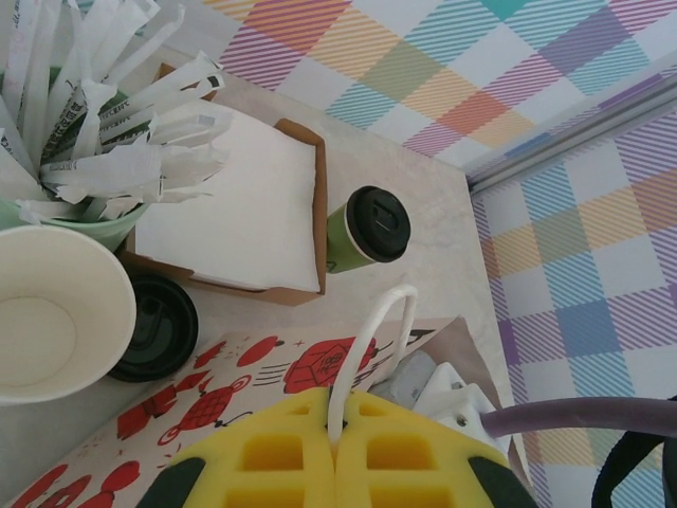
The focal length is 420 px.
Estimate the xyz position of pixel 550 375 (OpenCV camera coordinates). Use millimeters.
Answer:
(400, 220, 756)

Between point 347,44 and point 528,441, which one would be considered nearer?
point 347,44

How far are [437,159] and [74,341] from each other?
68.8 cm

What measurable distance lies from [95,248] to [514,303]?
2.563ft

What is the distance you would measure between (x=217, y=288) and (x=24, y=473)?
20.4 centimetres

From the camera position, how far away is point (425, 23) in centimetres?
50.1

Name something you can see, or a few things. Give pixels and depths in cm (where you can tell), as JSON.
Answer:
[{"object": "bag", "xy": [212, 392]}, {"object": "napkin box", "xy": [243, 201], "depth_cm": 44.3}, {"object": "coffee cup", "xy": [365, 228], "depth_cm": 43.6}]

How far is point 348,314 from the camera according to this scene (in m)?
0.541

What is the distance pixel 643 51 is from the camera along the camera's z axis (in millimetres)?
587

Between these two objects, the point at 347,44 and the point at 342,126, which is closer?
the point at 347,44

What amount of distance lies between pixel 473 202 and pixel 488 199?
0.104ft

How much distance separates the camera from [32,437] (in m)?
0.306

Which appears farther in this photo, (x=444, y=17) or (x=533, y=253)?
(x=533, y=253)

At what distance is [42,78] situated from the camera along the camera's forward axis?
0.758 ft

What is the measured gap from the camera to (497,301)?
854 millimetres

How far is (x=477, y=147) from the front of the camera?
787mm

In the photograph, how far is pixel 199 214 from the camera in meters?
0.403

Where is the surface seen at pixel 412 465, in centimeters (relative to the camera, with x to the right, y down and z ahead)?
(1.4, 3.7, 7.3)
